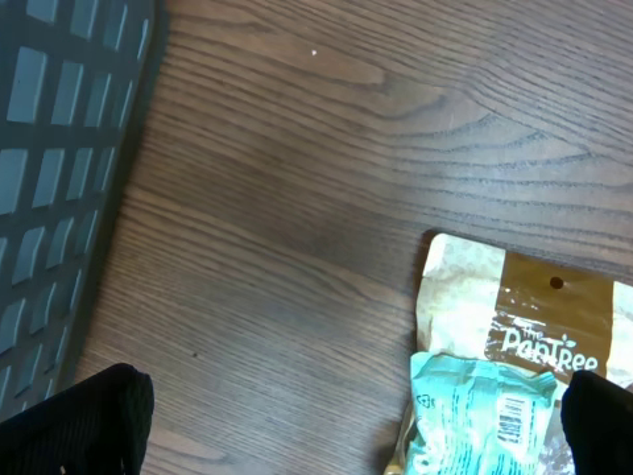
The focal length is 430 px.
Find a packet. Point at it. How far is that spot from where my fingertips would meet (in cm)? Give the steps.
Where the fingertips would meet: at (347, 390), depth ~ 9.5 cm
Packet: at (483, 404), depth ~ 23.6 cm
Forward = object depth - fingertip depth = 23.6 - 9.5 = 14.1 cm
Right of the fingertips ~ 7.4 cm
Down from the fingertips ~ 5.8 cm
Straight-line distance = sqrt(forward**2 + right**2 + down**2) = sqrt(14.1**2 + 7.4**2 + 5.8**2) = 16.9 cm
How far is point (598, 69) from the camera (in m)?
0.248
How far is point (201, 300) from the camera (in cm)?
28.8
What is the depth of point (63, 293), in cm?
24.0
